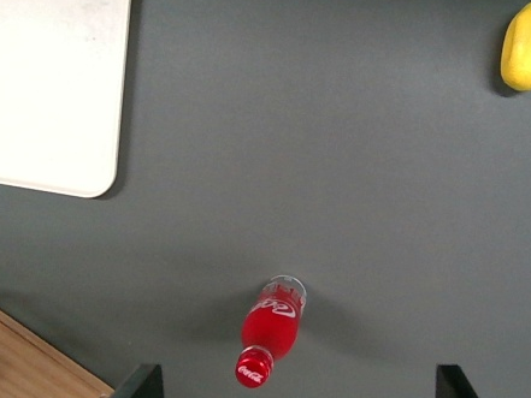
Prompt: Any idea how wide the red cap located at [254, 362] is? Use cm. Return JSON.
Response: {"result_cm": 2.9}

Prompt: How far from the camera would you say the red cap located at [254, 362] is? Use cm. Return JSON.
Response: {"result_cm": 38.2}

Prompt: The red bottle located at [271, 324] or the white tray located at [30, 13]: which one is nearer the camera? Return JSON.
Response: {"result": "red bottle"}

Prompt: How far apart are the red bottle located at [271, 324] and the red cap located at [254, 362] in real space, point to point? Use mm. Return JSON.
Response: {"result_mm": 52}

